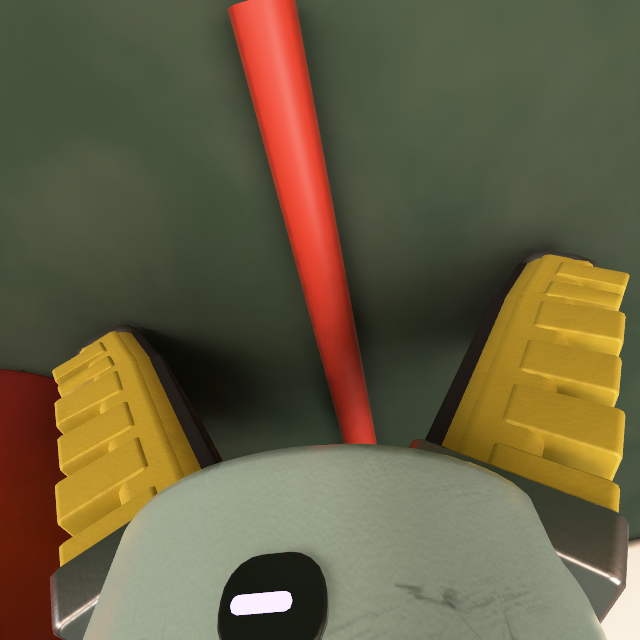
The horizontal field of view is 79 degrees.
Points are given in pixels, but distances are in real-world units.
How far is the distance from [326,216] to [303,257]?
0.037ft

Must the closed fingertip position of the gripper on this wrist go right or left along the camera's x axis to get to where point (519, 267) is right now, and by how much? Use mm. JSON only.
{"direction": "right", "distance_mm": 50}

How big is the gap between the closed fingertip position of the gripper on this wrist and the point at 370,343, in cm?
1.5

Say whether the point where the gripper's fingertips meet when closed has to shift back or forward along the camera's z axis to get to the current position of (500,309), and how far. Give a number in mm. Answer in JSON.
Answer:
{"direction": "back", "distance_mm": 30}

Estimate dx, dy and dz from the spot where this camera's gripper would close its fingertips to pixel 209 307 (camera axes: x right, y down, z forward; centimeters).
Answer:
(-3.5, -0.8, -0.4)

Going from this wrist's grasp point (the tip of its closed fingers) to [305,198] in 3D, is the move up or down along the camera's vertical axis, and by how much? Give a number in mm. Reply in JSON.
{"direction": "up", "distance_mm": 30}

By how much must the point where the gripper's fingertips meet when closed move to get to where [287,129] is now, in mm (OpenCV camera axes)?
(-9, -41, -43)

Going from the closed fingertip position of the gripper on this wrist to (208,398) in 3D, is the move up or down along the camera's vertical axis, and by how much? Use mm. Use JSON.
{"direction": "down", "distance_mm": 24}

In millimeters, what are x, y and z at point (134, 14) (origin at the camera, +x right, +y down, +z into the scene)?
(-35, -58, 74)

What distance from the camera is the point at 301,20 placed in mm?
75

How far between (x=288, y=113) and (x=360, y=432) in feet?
0.326

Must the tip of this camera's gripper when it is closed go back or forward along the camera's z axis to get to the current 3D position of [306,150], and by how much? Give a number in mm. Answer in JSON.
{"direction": "back", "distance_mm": 40}

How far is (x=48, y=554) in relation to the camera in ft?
0.317

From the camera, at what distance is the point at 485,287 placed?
111 mm

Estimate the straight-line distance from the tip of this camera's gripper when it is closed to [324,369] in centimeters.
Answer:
1.2

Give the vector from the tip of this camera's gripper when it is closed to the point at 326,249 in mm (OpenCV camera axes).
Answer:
(-1, -21, -27)

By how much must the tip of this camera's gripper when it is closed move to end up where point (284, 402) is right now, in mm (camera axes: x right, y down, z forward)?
(-15, 26, 21)

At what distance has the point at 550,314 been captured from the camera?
8.0 centimetres

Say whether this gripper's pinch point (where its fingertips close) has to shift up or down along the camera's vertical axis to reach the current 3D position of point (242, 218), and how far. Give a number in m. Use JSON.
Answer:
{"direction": "up", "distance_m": 0.030}
